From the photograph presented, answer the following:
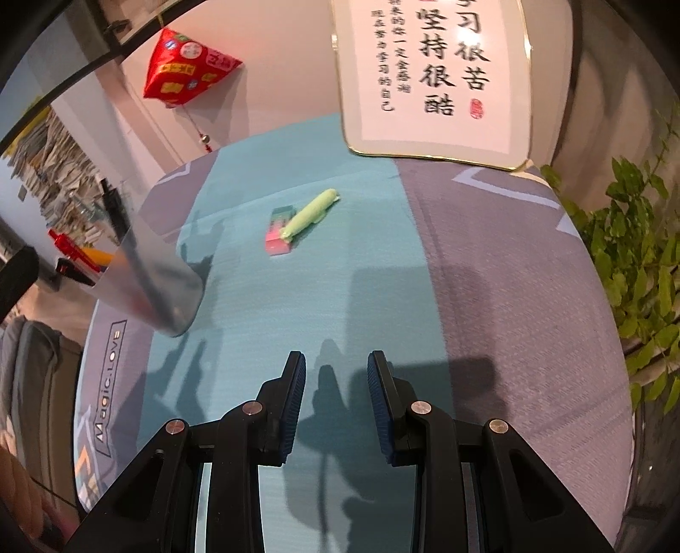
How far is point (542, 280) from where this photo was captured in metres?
0.15

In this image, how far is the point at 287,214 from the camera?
22.2 cm

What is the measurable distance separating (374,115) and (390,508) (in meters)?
0.32

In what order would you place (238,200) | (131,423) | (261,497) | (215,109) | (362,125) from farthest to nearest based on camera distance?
1. (215,109)
2. (238,200)
3. (362,125)
4. (131,423)
5. (261,497)

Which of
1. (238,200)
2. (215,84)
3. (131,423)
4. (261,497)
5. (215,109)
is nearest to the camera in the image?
(261,497)

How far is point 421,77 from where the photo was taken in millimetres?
175

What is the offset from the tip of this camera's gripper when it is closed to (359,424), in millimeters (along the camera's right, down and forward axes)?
(11, 40, 7)

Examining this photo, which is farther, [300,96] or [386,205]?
[300,96]

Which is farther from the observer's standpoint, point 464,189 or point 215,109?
point 215,109

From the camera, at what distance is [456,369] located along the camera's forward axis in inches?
5.44

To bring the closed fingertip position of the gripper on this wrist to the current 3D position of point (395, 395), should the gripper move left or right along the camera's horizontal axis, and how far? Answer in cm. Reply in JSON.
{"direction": "right", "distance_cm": 1.9}

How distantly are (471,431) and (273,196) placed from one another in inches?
10.16

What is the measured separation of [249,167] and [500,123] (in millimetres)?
294

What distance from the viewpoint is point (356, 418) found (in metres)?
0.14

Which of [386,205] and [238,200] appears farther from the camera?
[238,200]

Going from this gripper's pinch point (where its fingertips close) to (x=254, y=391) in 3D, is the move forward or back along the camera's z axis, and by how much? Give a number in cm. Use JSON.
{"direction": "forward", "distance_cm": 3.2}

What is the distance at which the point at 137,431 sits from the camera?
16.1 centimetres

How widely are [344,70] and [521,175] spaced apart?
0.669 feet

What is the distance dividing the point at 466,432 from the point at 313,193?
0.23 meters

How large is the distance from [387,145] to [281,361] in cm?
22.2

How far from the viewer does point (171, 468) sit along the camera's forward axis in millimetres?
47

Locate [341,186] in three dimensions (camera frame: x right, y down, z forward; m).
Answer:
(0.004, -0.098, 0.234)

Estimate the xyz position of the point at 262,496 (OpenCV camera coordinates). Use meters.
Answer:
(-0.048, 0.131, 0.123)

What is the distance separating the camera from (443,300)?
0.16 metres

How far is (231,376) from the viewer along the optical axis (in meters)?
0.17

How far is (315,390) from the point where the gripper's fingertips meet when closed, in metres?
0.04

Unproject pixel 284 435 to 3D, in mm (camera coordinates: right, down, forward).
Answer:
(-17, 45, 71)
